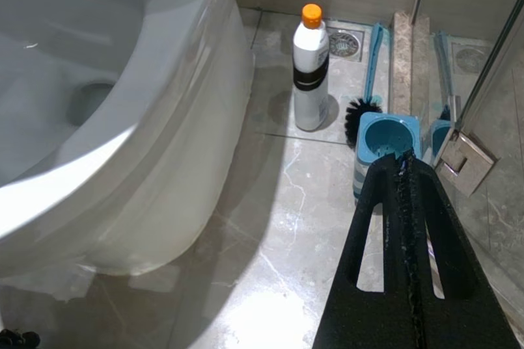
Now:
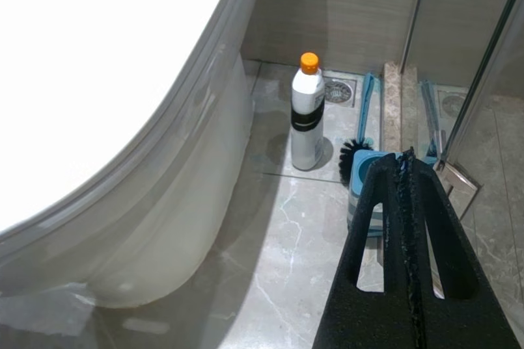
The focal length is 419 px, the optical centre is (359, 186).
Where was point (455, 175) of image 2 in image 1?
[470, 147]
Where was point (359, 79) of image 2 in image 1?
[367, 30]
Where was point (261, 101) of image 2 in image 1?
[262, 54]
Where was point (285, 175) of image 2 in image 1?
[288, 136]
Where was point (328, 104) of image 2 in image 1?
[333, 58]
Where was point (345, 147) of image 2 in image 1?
[351, 106]
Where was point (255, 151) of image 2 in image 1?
[256, 110]
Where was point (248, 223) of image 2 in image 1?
[250, 187]
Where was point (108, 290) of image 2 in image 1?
[107, 260]
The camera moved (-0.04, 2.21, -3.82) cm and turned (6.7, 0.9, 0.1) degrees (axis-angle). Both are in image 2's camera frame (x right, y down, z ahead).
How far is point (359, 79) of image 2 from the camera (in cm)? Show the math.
Same point in image 1: (367, 30)
Lens distortion: small
Without the rotation = (367, 30) rotated by (-6.7, -0.9, -0.1) degrees = (360, 84)
Parallax in y = 84 - 79 = 5 px, too small to triangulate
Estimated depth ≈ 108.7 cm
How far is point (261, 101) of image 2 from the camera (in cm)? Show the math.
Same point in image 1: (262, 54)
Lens distortion: small
Without the rotation = (262, 54) rotated by (-6.7, -0.9, -0.1) degrees = (258, 106)
Parallax in y = 106 - 101 = 5 px, too small to triangulate
Estimated depth ≈ 100.6 cm
